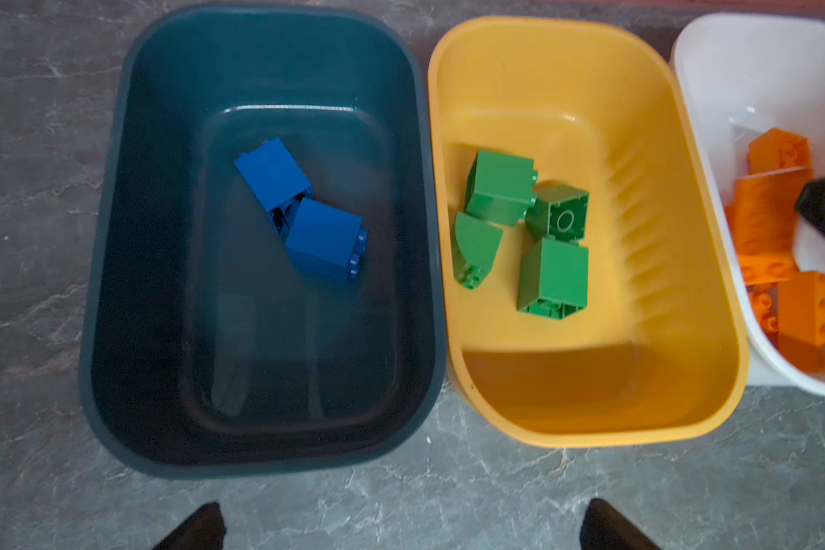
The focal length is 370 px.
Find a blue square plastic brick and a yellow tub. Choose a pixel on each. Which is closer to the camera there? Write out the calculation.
Blue square plastic brick: pixel (274, 177), depth: about 22.5 cm
Yellow tub: pixel (563, 94), depth: about 27.8 cm
Compare the depths: 22.5 < 27.8
Answer: blue square plastic brick
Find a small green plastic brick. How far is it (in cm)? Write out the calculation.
Location: (501, 177)
Edge pixels: (467, 181), (535, 196)
Size in pixels = sqrt((535 - 467)^2 + (196 - 181)^2) = 70 px
Real size: about 4.5 cm
Depth = focal length * real size / size in pixels = 370 * 4.5 / 70 = 23.8 cm
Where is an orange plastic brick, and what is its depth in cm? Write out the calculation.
Location: (779, 150)
Edge pixels: (777, 129), (780, 169)
Size in pixels = sqrt((780 - 777)^2 + (169 - 129)^2) = 40 px
Real size: about 3.0 cm
Depth = focal length * real size / size in pixels = 370 * 3.0 / 40 = 27.8 cm
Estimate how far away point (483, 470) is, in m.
0.230
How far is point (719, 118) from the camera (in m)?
0.310
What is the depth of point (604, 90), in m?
0.267
